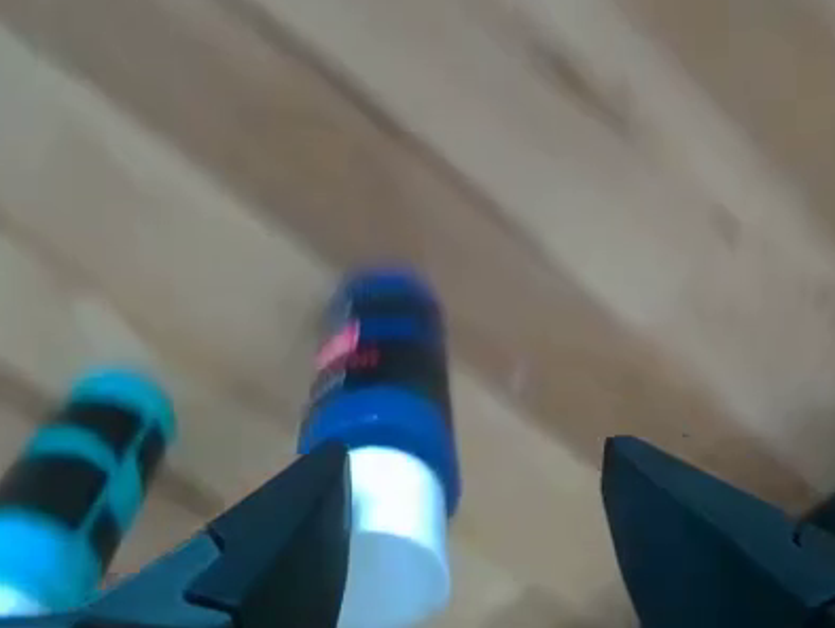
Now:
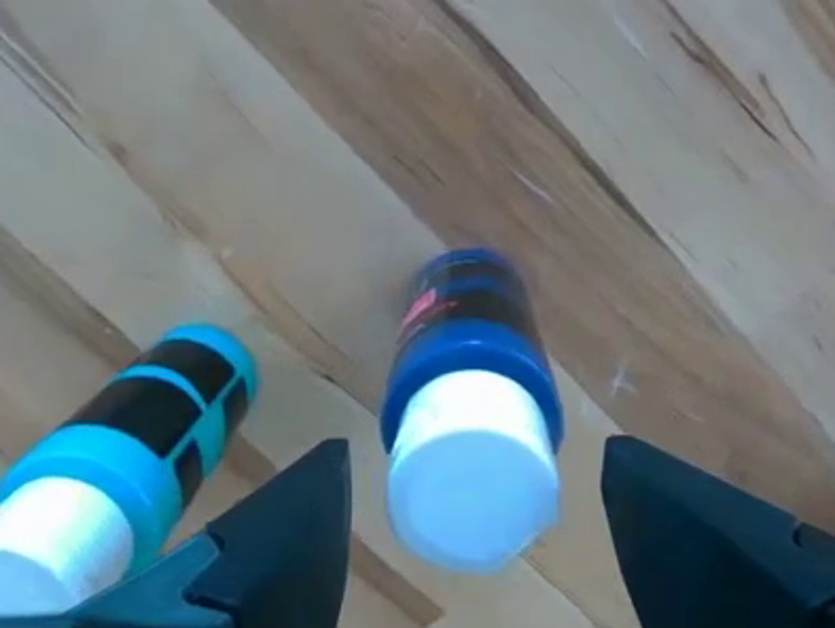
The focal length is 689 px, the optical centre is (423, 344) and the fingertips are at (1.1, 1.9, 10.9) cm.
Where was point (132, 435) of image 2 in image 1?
[43, 514]
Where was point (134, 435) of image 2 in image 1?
[45, 513]
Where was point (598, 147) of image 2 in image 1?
[468, 167]
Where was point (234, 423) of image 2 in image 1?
[152, 466]
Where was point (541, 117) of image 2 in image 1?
[404, 142]
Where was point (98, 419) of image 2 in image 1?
[11, 501]
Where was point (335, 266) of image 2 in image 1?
[231, 302]
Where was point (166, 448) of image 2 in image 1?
[77, 521]
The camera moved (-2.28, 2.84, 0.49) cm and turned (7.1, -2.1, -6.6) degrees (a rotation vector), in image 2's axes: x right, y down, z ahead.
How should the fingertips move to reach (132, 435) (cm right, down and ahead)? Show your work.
In image 1: (43, 514)
Lens distortion: small
Corrected for the turn = (43, 514) rotated by (-7.1, 2.1, 6.6) degrees = (41, 558)
Shift in y = 558 - 435 = 123 px
Pixels from centre = 558 - 344 = 214 px
Depth = (focal length * move down - pixels from centre * move ahead) / shift = (689 * 2.84 - 214 * 0.49) / 123 = (1956.76 - 104.86) / 123 = 1851.9 / 123 = 15.1 cm
Right of the camera = (x - centre x) * depth / focal length = (132 - 423) * 15.1 / 689 = -6.4 cm
Down from the camera = (y - centre y) * depth / focal length = (435 - 344) * 15.1 / 689 = 2.0 cm
Offset = (right, down, depth) - fingertips = (-6.4, 2.0, 15.1) - (1.1, 1.9, 10.9) = (-7.5, 0.1, 4.2) cm
If I closed now, would that point be between the fingertips? no
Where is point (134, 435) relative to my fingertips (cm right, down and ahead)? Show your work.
In image 1: (45, 513)
Lens distortion: small
Corrected for the turn = (45, 513) rotated by (-7.1, 2.1, 6.6) degrees = (43, 558)
Shift in y = 558 - 435 = 123 px
Pixels from centre = 558 - 344 = 214 px
Depth = (focal length * move down - pixels from centre * move ahead) / shift = (689 * 2.84 - 214 * 0.49) / 123 = (1956.76 - 104.86) / 123 = 1851.9 / 123 = 15.1 cm
Right of the camera = (x - centre x) * depth / focal length = (134 - 423) * 15.1 / 689 = -6.3 cm
Down from the camera = (y - centre y) * depth / focal length = (435 - 344) * 15.1 / 689 = 2.0 cm
Offset = (right, down, depth) - fingertips = (-6.3, 2.0, 15.1) - (1.1, 1.9, 10.9) = (-7.4, 0.1, 4.2) cm
If I closed now, would that point be between the fingertips? no
